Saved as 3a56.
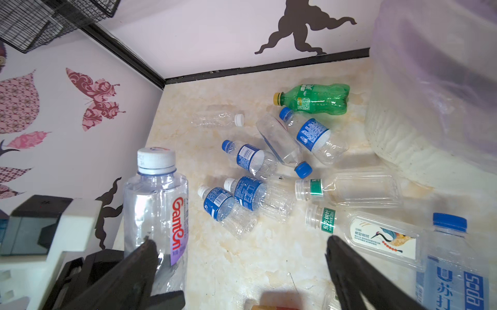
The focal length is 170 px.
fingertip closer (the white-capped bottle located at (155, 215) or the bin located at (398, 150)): The white-capped bottle.
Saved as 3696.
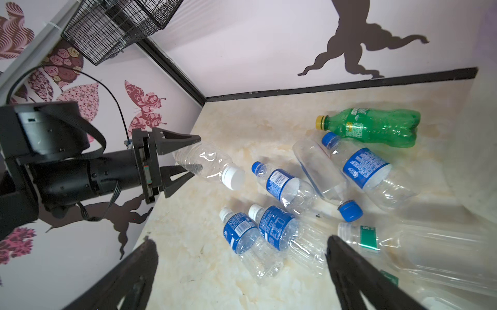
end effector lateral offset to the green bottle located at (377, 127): Right 237 mm.
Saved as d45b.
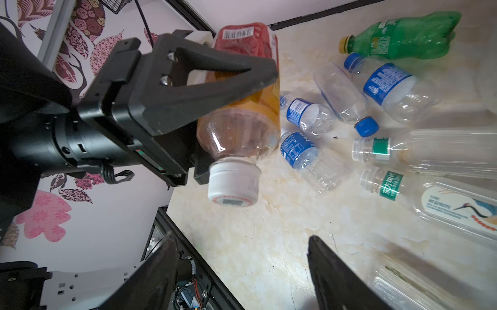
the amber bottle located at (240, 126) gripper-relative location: Right 1 mm, up 50 mm, forward 39 mm.
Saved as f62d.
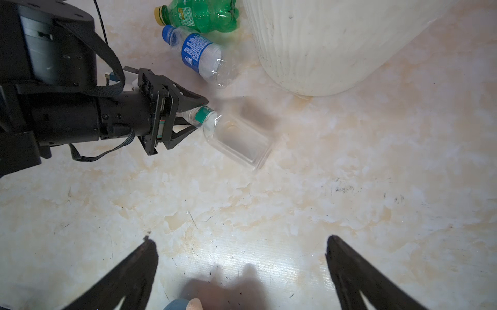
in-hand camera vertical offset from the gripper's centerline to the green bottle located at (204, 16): Up 143 mm.
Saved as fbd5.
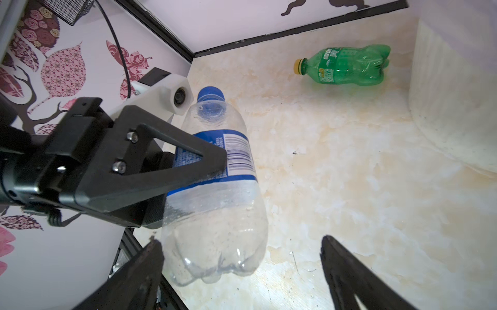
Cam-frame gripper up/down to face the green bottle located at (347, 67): Up.
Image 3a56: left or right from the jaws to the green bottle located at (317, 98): Right.
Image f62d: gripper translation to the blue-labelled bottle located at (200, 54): Left 64 mm, up 86 mm, forward 257 mm.
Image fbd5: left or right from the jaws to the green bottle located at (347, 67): Right.
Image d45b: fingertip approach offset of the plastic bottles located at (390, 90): 218 mm.
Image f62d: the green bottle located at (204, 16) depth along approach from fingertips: 310 mm.
